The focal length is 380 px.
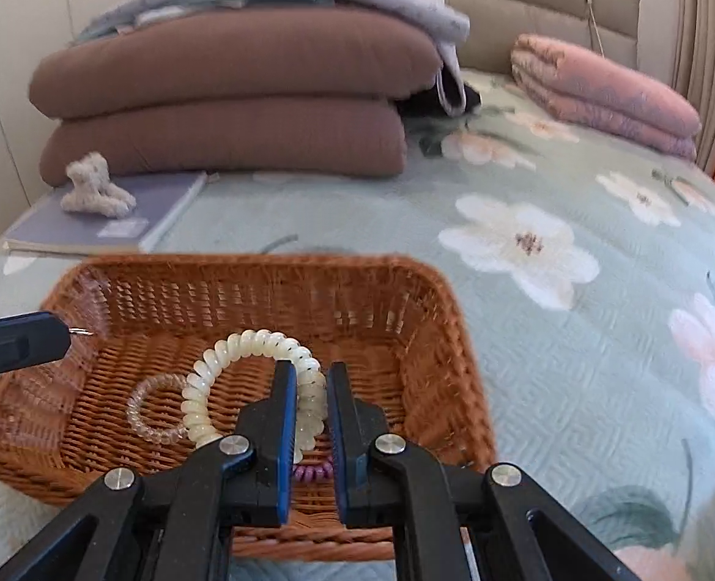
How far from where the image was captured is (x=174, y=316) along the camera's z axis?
0.858ft

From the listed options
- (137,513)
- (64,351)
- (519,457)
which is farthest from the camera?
(519,457)

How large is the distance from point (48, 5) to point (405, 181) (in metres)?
1.535

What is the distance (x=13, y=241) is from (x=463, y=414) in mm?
549

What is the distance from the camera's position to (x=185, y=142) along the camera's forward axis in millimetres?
440

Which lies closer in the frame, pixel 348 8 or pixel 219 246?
pixel 219 246

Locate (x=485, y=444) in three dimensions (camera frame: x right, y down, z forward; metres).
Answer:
(0.061, 0.072, 0.159)

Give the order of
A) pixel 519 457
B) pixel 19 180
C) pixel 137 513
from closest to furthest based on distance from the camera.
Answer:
pixel 137 513
pixel 519 457
pixel 19 180

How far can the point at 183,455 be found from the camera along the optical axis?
18.8cm

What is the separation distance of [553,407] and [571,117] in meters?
0.954

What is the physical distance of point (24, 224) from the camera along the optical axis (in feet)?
1.215

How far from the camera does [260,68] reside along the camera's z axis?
402mm

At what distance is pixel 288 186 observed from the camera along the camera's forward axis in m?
0.466

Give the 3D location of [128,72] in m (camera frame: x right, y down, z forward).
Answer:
(-0.306, -0.300, 0.379)

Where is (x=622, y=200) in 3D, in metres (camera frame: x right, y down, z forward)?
(0.472, -0.148, 0.525)

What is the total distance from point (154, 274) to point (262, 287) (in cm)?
8.5

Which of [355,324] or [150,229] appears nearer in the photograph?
[355,324]

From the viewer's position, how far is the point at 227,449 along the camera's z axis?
7.4cm

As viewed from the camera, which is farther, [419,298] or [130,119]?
[130,119]

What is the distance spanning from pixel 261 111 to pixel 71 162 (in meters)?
0.325

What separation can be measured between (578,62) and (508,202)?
2.356ft

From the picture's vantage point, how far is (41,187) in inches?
39.29

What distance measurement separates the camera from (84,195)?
365mm
